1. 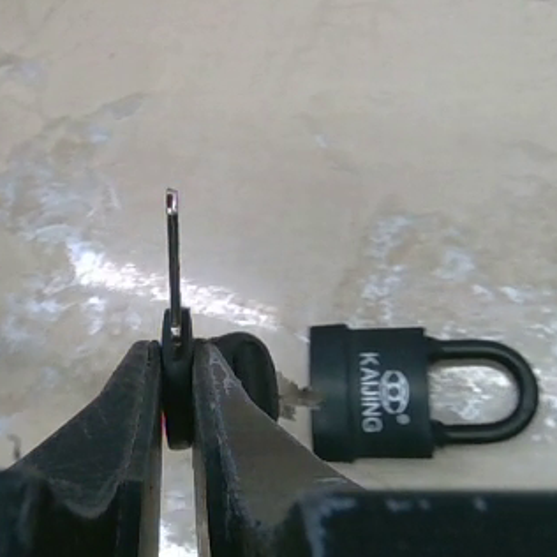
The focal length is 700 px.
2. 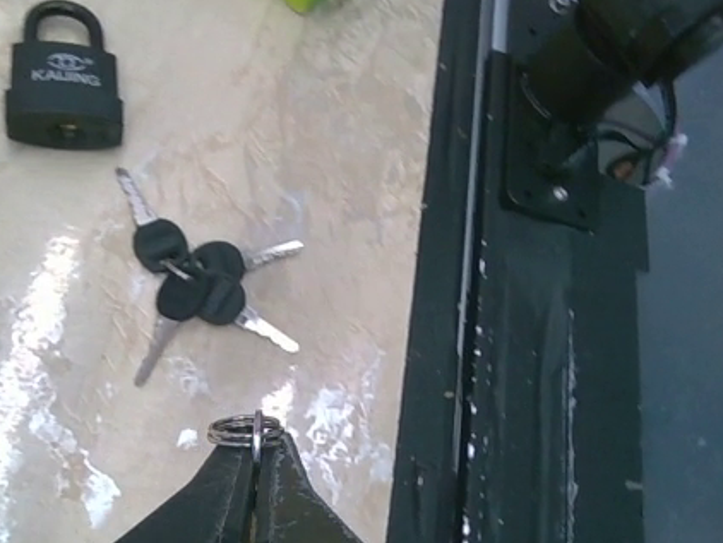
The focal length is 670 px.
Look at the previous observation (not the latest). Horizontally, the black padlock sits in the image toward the right.
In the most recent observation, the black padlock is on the left.
